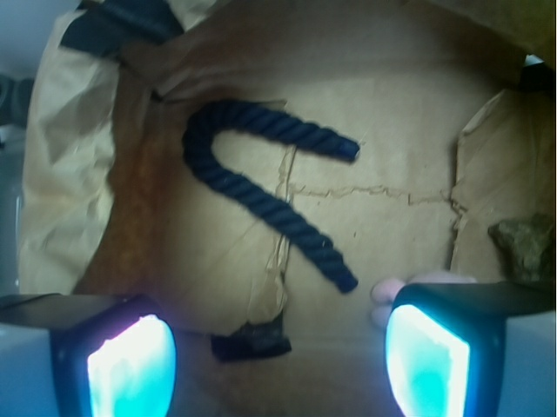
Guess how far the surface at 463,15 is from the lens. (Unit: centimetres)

13.2 cm

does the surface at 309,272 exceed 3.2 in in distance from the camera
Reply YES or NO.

YES

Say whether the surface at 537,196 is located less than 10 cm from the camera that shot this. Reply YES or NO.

NO

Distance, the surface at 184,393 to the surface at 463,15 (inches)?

11.0 in

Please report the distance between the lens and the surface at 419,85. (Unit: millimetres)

176 mm

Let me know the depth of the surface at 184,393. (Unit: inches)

7.5 in

